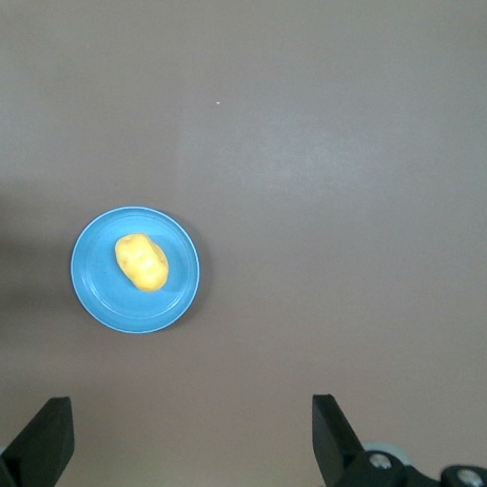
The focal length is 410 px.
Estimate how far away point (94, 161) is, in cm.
62.2
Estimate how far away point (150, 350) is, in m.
0.67
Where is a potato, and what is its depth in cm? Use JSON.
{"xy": [142, 263], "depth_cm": 59.4}
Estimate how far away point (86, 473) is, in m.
0.70
